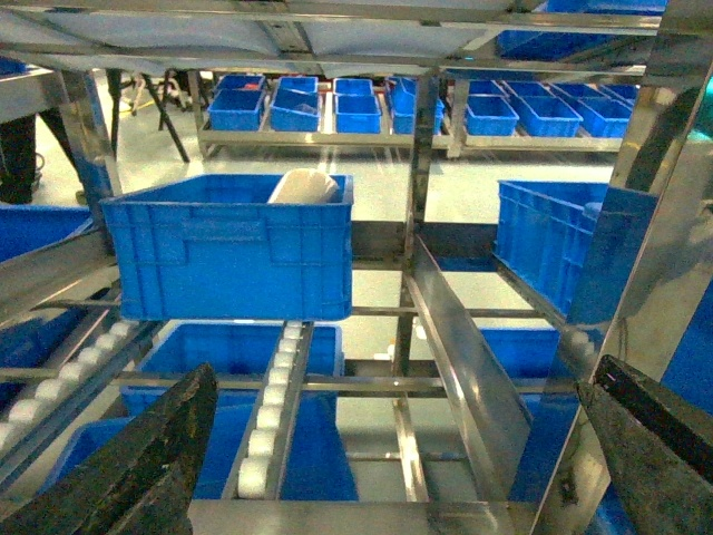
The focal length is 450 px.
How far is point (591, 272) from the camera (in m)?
0.230
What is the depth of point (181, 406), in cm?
8.2
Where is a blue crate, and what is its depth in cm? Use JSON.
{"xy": [230, 255], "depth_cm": 58.8}
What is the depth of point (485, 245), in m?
1.015
